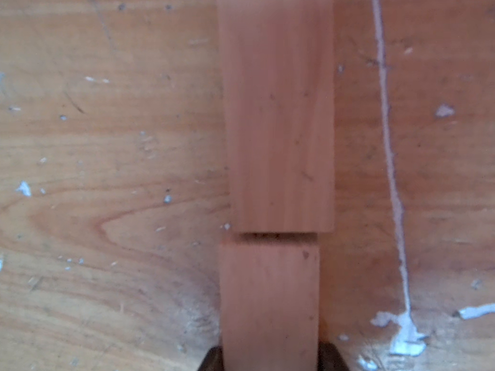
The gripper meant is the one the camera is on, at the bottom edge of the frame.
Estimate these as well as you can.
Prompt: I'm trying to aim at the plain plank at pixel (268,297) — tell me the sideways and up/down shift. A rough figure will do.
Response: Left 0 centimetres / up 3 centimetres.

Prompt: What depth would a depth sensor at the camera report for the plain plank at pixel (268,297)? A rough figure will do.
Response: Approximately 8 centimetres.

